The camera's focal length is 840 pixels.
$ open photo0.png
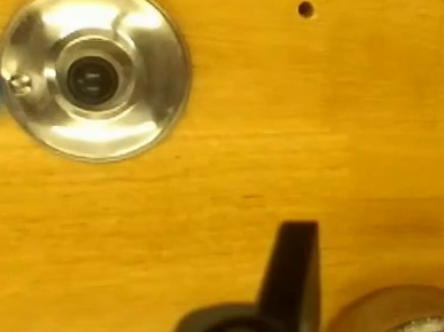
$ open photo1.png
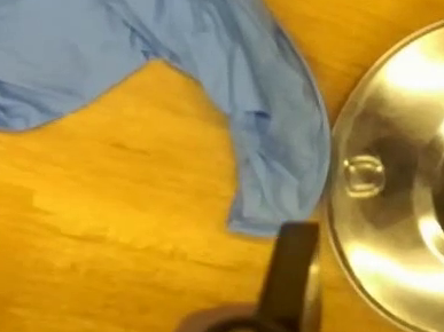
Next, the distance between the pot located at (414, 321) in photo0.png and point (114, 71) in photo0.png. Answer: 21.0 cm.
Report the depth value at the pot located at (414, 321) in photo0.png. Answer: 46.3 cm.
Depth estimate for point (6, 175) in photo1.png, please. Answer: 22.8 cm.
